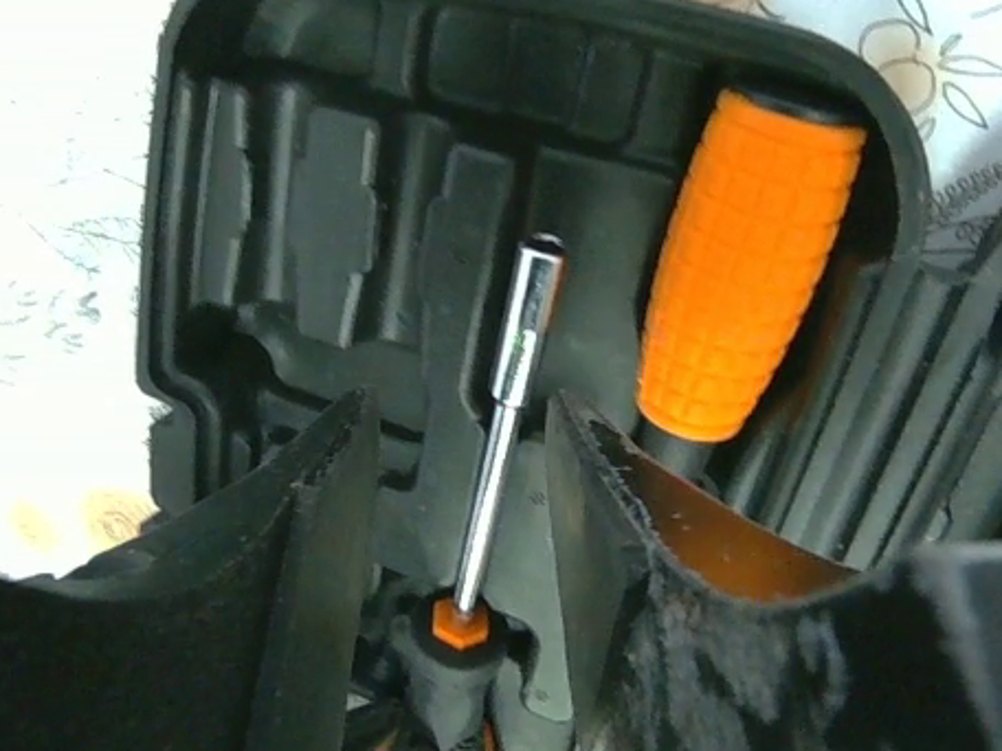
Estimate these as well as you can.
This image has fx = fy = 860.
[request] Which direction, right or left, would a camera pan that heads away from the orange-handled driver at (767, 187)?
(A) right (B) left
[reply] B
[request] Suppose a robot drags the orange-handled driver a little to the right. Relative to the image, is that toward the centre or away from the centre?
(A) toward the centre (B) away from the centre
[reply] B
